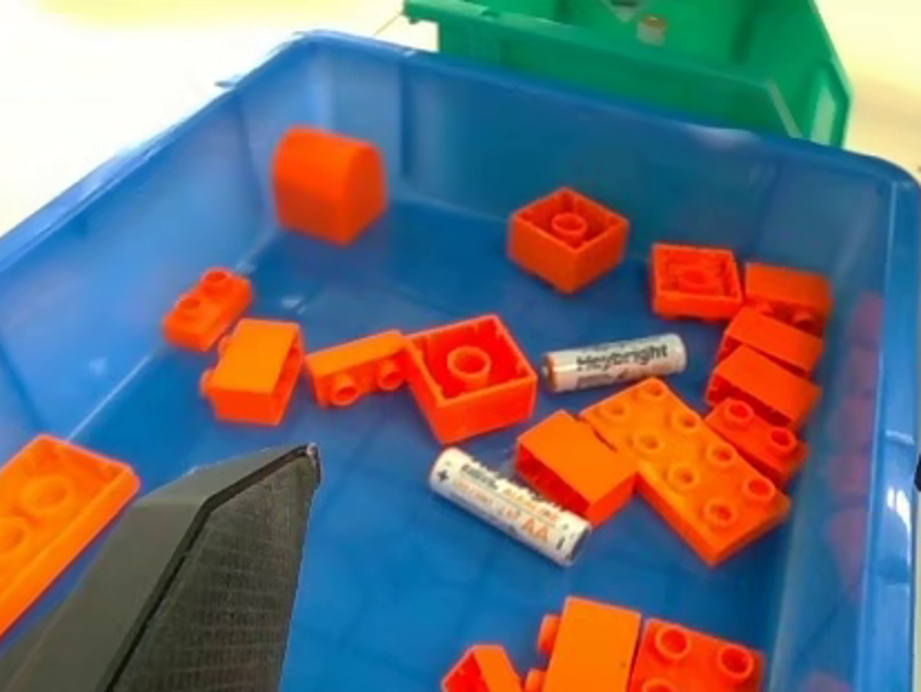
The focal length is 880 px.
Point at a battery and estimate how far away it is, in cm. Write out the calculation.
Position in the image: (463, 481)
Endpoints: (436, 463), (579, 546)
Size in the image = √((579 − 436)² + (546 − 463)²) = 165 px
Physical size ≈ 4.6 cm
Distance from the camera = focal length × physical size ÷ size in the image = 880 × 4.6 ÷ 165 = 24.5 cm
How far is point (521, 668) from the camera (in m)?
0.21
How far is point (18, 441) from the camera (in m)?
0.23
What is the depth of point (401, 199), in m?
0.35
